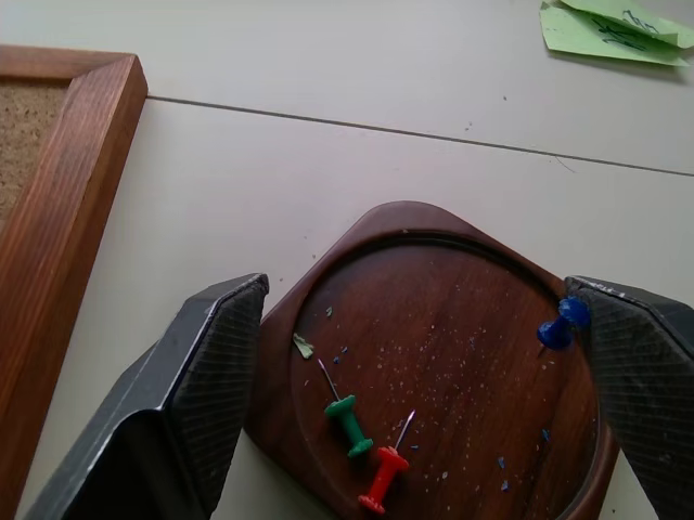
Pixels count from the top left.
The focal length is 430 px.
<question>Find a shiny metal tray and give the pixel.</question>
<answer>Shiny metal tray not found.</answer>
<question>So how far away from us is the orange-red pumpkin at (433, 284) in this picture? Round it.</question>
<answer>Not found.</answer>
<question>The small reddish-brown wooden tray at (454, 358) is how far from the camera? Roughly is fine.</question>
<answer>123 millimetres.</answer>
